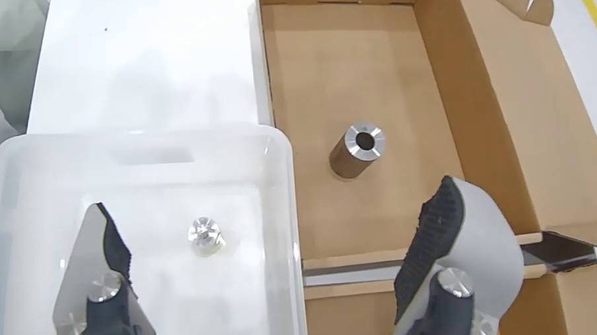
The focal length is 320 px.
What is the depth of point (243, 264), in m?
0.29
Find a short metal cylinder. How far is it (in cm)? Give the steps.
Location: (358, 147)
Endpoints: (334, 172), (378, 128)
Size in the image = √((378 - 334)² + (172 - 128)²) = 62 px
Real size ≈ 6.1 cm
Depth = focal length · real size / size in the image = 320 · 6.1 / 62 = 31.5 cm
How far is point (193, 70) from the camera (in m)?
0.34
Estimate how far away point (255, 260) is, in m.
0.29
